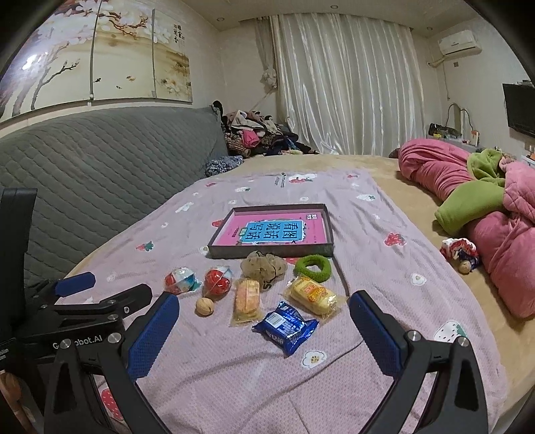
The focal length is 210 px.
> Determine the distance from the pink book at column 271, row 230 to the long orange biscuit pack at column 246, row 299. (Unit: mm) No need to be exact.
Roughly 282 millimeters
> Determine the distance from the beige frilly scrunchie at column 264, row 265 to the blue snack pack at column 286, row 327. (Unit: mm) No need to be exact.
Roughly 127 millimeters
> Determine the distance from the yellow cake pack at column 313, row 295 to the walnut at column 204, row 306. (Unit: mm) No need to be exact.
Roughly 183 millimeters
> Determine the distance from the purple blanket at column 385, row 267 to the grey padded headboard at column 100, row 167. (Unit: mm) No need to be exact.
Roughly 1017 millimeters
